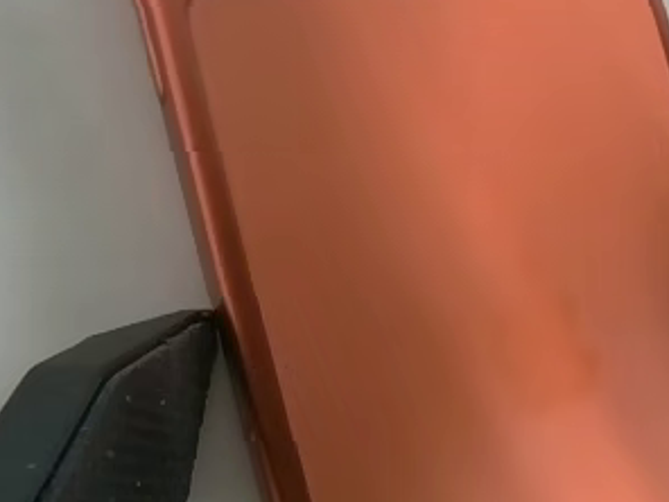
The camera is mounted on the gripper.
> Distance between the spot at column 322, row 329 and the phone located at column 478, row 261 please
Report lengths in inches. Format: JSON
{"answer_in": 0.8}
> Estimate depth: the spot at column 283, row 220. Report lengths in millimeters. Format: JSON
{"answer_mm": 92}
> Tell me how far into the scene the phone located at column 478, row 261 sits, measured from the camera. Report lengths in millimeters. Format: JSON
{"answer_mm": 99}
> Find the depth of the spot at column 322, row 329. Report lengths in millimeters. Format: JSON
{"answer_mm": 91}
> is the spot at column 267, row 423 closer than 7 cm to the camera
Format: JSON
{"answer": false}
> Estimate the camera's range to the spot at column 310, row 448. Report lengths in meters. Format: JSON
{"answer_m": 0.089}
